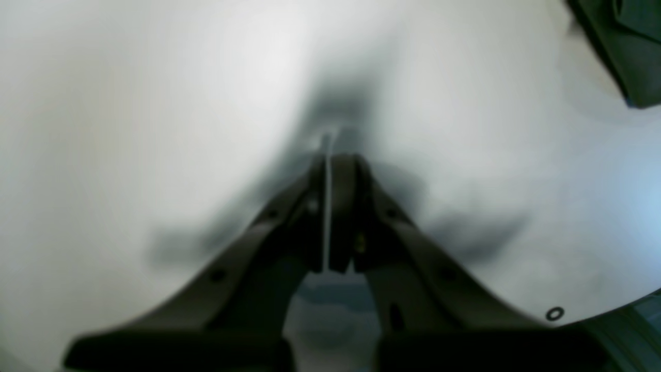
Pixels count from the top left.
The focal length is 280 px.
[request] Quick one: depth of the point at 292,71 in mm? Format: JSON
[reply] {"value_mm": 115}
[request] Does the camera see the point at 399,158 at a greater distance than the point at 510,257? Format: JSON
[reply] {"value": false}
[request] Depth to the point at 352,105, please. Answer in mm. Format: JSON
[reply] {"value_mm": 121}
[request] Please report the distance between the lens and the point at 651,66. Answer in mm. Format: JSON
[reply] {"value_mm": 109}
